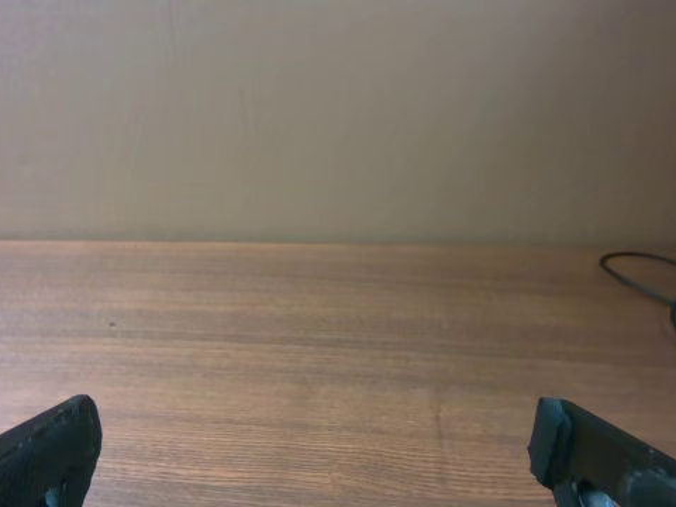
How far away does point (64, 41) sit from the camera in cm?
55.2

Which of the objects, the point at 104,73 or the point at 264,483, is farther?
the point at 104,73

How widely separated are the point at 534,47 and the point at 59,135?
2.031 feet

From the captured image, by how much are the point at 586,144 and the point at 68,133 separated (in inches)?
26.92

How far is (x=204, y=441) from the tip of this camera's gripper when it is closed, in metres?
0.270

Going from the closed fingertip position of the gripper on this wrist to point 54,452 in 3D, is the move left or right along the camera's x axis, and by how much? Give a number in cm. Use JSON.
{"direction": "left", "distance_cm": 4.6}

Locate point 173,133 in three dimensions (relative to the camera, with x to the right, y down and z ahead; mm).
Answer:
(-218, -160, 597)

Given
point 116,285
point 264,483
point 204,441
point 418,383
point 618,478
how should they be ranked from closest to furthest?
point 618,478 → point 264,483 → point 204,441 → point 418,383 → point 116,285

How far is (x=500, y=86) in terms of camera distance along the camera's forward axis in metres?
0.567

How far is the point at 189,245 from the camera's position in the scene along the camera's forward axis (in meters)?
0.636

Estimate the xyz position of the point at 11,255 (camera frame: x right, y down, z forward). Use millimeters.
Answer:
(-449, 3, 609)

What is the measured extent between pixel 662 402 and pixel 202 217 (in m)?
0.558

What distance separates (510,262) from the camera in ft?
1.925

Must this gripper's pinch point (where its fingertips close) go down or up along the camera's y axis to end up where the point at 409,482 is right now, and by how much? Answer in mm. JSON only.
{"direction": "down", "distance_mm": 115}

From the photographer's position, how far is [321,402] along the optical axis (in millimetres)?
365

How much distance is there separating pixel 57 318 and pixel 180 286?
0.131m

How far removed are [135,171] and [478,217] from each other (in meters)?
0.478

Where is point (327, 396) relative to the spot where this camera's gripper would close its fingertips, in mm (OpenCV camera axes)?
(-6, 81, 275)

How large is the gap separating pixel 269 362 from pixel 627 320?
0.363 meters

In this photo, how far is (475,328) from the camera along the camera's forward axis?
45.7 cm

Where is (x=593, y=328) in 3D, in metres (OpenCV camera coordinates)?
(0.252, 0.074, 0.456)

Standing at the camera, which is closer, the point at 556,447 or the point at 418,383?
the point at 556,447

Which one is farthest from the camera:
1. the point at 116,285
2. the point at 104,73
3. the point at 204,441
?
the point at 104,73

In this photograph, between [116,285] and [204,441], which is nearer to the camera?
[204,441]

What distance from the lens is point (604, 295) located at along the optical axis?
0.515 metres

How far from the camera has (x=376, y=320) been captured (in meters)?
0.470

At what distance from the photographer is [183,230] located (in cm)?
65.6
